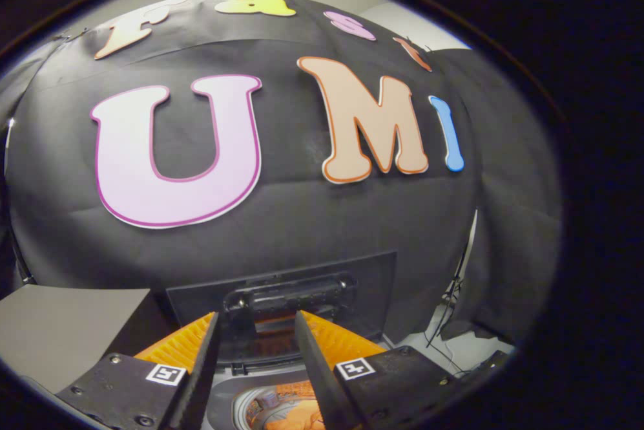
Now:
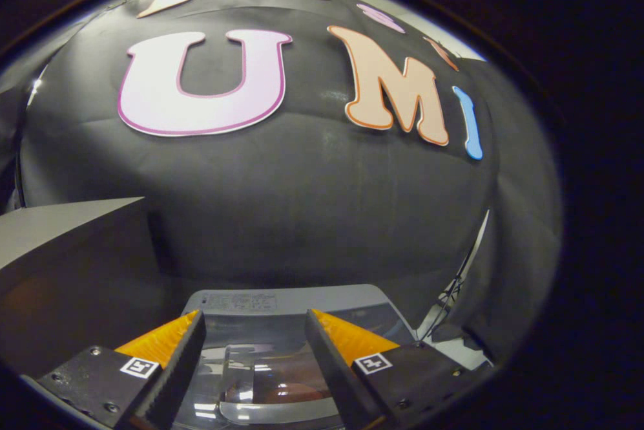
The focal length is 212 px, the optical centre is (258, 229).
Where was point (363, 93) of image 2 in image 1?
[340, 144]
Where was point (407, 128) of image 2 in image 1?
[386, 168]
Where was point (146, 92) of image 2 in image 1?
[121, 177]
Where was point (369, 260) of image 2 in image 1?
[361, 300]
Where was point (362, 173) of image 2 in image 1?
[344, 230]
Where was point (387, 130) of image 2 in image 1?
[365, 178]
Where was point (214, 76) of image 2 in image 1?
[187, 149]
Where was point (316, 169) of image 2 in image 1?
[301, 238]
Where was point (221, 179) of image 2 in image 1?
[216, 263]
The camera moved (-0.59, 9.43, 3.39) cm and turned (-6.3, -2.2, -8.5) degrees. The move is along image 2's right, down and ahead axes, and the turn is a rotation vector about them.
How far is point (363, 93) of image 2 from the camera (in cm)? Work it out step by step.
Match in image 1: (340, 144)
Lens distortion: too large to triangulate
Depth by eye: about 24.7 cm
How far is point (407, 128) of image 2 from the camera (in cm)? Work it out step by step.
Match in image 1: (386, 168)
Lens distortion: too large to triangulate
Depth by eye: about 28.7 cm
